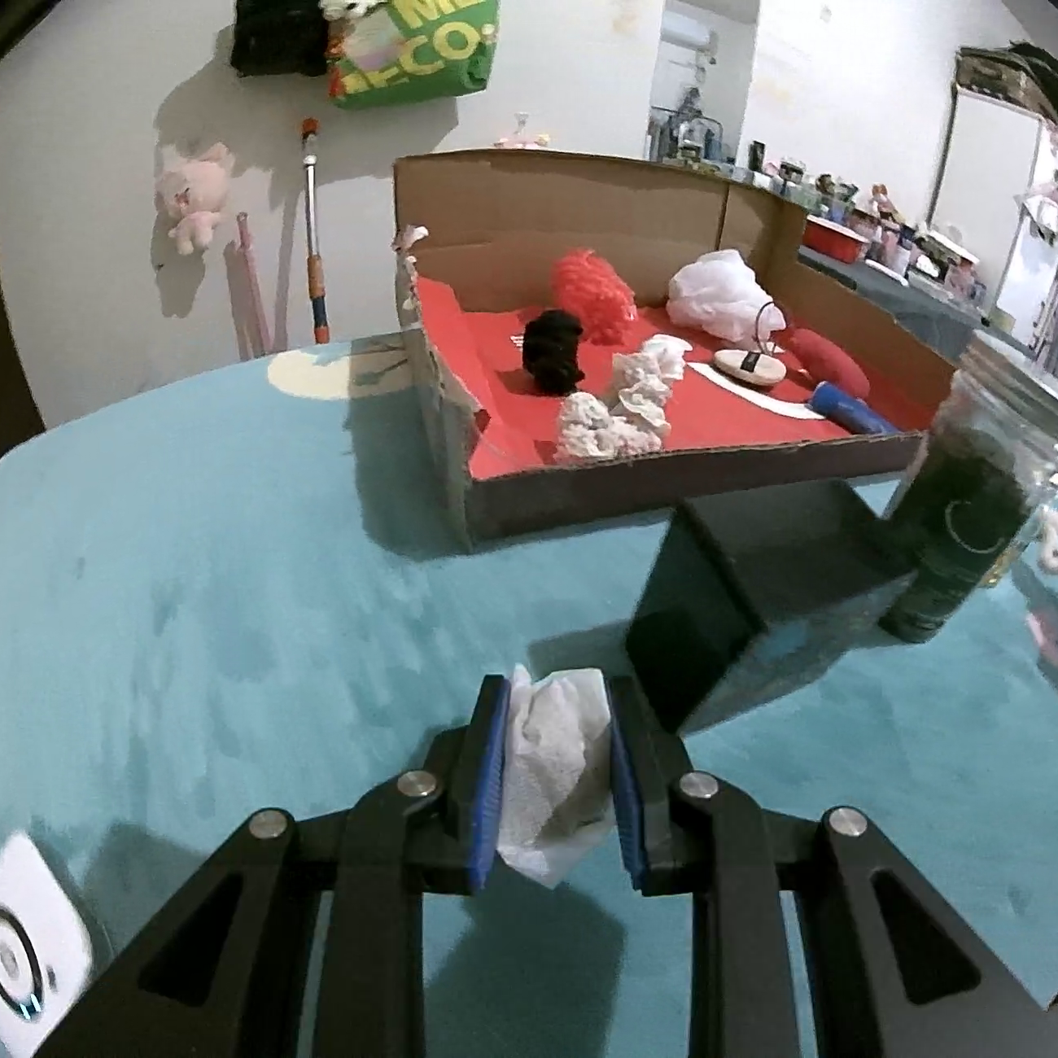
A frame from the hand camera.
In a 1x2 grid whose cells are indexed by decreasing x, which cell contains the black cube box @ (749, 593), column 0 or column 1?

column 0

Flicking between left and right images of a stereo camera here, which would appear to jump more: the red pom @ (592, 294) or the crumpled white tissue?

the crumpled white tissue

Sorting items by how far they are from the camera, closest first, does the crumpled white tissue come after the black pom @ (552, 351)?

no

